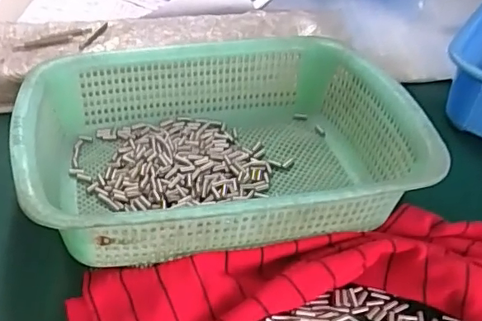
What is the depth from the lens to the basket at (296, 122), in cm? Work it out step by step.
Edge pixels: (10, 171), (439, 134)
Physical span across the view: about 34.7 cm
Span in the image = sqrt((439 - 10)^2 + (171 - 134)^2) = 431 px
Focal length: about 530 px
Depth = focal length * physical span / span in the image = 530 * 34.7 / 431 = 42.7 cm
